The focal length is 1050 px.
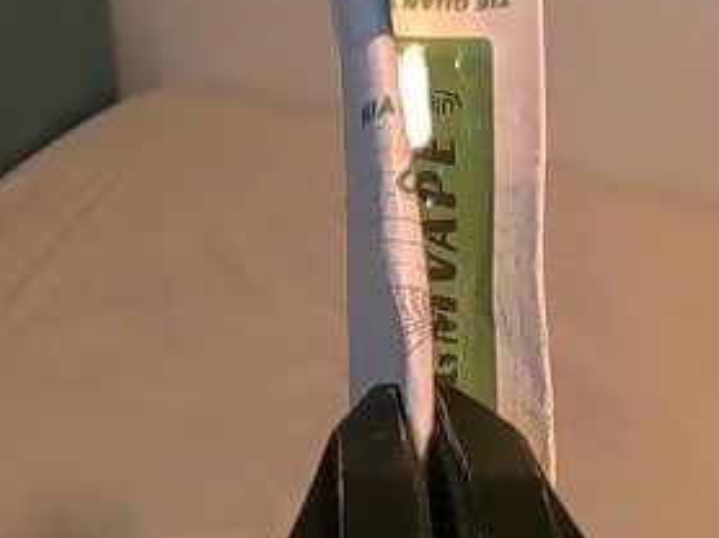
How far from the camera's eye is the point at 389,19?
130 millimetres

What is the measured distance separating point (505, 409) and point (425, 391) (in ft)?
0.122

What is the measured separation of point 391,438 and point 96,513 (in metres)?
0.538

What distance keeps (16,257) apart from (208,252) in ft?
0.482

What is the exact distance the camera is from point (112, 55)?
3.232 feet

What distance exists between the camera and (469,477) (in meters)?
0.087

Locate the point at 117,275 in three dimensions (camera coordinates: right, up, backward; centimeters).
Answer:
(-18.2, -0.5, -78.6)

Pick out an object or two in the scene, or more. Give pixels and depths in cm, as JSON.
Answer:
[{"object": "white-and-green paper packet", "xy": [438, 60], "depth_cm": 14.3}]

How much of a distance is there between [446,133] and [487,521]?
0.229 ft

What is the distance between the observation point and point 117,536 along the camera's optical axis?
0.580m

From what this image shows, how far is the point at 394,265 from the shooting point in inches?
4.52

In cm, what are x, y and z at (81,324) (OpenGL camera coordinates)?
(-19.7, -3.9, -74.2)

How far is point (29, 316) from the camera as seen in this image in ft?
2.456

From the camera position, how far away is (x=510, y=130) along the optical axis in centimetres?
14.4

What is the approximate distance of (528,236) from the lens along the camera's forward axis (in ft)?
0.469
